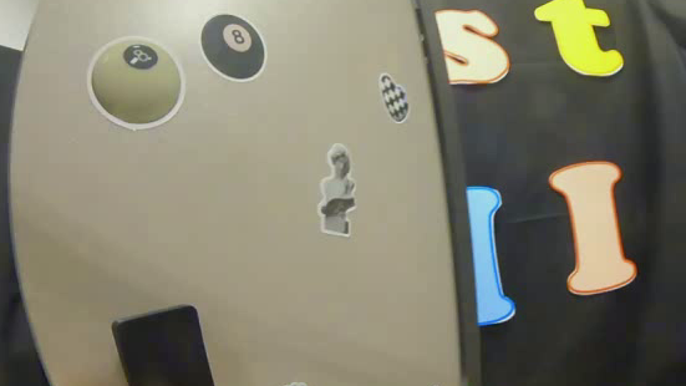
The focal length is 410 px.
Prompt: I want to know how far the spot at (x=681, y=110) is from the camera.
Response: 65.8 cm

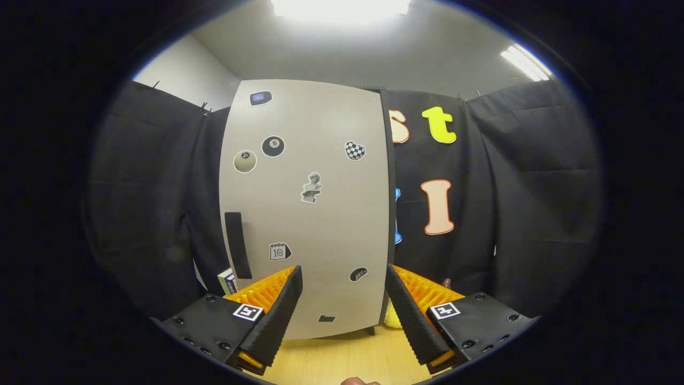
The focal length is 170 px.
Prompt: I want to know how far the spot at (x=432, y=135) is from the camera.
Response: 75.0 cm

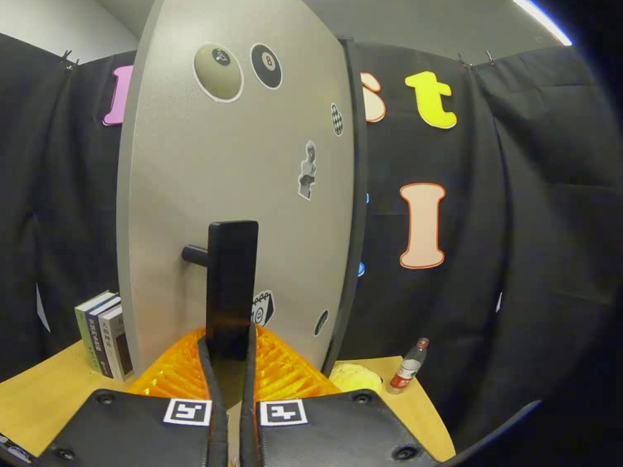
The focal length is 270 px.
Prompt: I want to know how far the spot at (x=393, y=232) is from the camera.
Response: 55.2 cm

